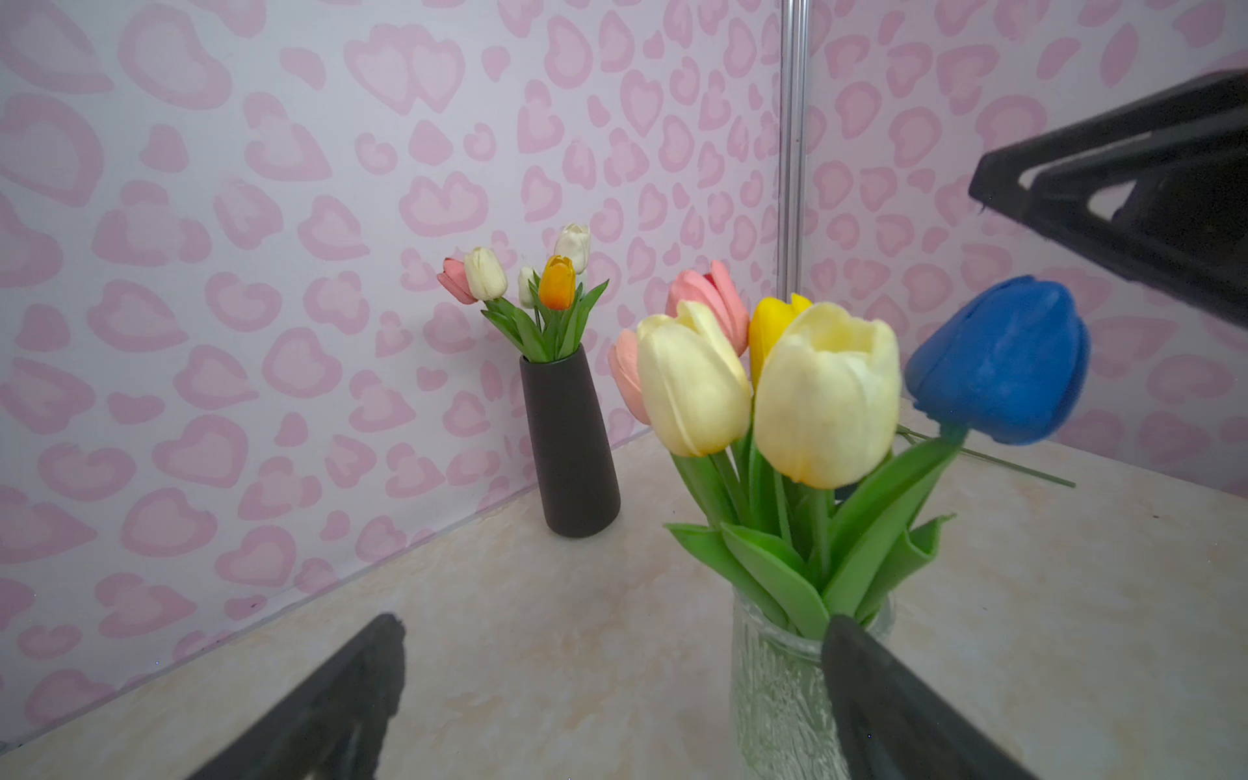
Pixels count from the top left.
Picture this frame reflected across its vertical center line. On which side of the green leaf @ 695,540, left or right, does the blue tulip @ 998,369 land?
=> Left.
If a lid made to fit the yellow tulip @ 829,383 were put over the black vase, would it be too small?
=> Yes.
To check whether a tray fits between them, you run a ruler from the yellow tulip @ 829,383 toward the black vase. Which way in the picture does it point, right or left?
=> Left.
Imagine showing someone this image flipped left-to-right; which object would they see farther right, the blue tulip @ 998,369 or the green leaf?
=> The green leaf.
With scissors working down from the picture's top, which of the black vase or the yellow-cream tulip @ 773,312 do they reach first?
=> The yellow-cream tulip.
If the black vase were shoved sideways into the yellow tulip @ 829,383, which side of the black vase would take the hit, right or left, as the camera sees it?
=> Right.
